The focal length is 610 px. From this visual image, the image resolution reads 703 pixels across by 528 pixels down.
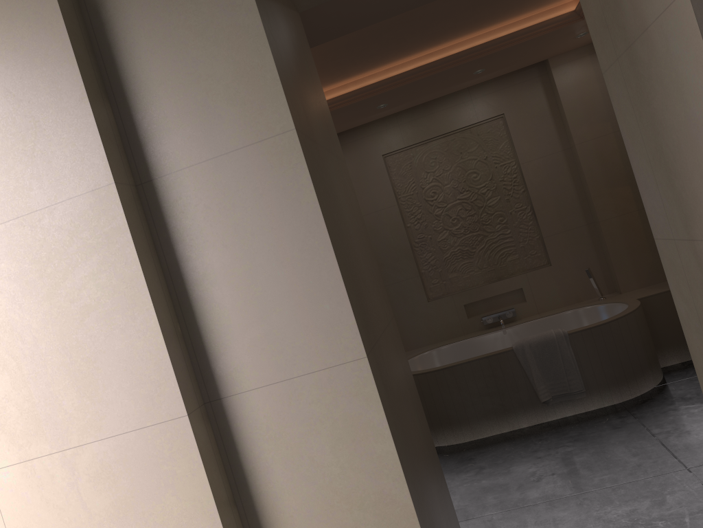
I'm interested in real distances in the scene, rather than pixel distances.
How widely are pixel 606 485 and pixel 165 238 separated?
2479 mm

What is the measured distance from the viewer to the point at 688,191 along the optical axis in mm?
1803

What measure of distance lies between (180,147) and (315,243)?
1.50 feet

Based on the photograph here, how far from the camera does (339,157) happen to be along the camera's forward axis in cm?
227

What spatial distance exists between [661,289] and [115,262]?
4.17 meters

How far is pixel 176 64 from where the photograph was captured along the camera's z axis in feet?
5.44

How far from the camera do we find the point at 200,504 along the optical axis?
5.22 ft

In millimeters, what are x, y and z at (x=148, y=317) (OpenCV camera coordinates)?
(-529, 141, 1587)

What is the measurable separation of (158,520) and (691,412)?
3138mm

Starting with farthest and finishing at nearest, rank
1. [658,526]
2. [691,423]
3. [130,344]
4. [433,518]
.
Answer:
[691,423], [658,526], [433,518], [130,344]

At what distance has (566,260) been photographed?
16.6 feet

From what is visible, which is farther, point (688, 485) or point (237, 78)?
point (688, 485)

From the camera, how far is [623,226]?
4.82m

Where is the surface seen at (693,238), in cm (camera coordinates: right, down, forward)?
(105, -8, 188)

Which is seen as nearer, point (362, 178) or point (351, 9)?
point (351, 9)

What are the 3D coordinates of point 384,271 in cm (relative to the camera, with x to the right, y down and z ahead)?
(28, 6, 529)

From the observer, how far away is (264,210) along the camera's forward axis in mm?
1638

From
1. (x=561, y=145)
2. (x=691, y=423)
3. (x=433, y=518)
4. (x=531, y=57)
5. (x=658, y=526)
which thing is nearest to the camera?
(x=433, y=518)

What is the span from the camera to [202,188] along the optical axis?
166cm

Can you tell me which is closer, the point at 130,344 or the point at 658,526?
the point at 130,344

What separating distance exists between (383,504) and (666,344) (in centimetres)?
359

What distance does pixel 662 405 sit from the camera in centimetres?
376

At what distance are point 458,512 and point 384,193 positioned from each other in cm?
282
